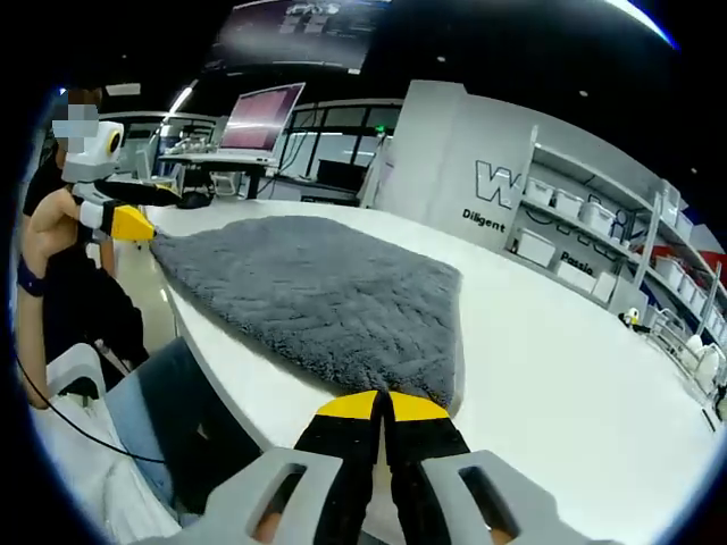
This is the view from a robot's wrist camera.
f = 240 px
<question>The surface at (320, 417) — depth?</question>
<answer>8.0 cm</answer>
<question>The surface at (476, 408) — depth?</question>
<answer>13.1 cm</answer>
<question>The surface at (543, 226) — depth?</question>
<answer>220.2 cm</answer>
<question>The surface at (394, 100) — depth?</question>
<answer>310.6 cm</answer>
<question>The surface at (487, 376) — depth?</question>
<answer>16.6 cm</answer>
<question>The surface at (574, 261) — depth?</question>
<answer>207.1 cm</answer>
